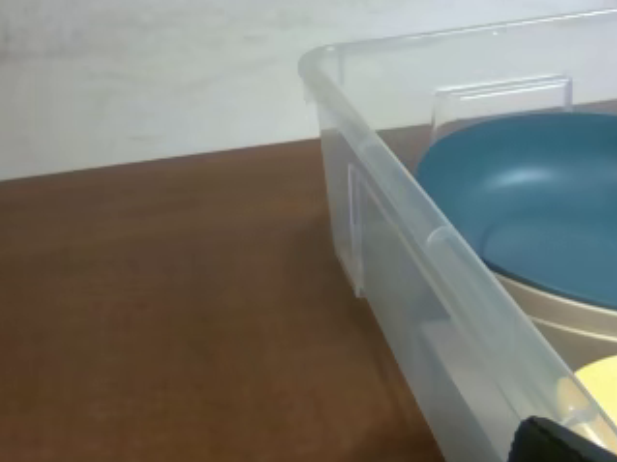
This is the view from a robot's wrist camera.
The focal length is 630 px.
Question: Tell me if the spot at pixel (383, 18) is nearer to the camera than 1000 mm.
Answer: yes

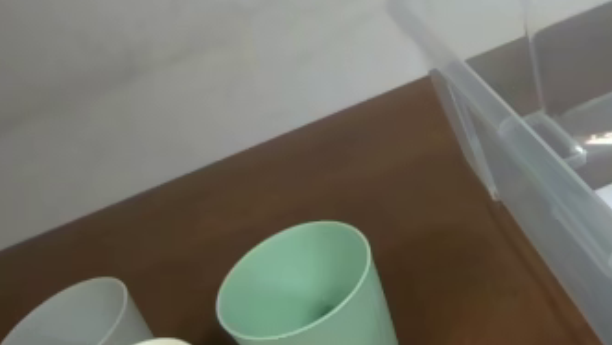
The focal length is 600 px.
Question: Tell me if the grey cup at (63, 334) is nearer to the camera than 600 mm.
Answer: yes

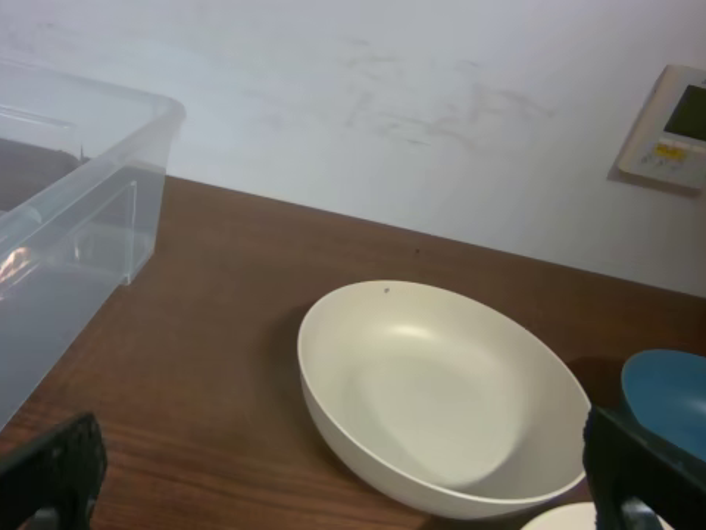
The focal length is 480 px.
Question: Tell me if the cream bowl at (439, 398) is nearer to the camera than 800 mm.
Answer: yes

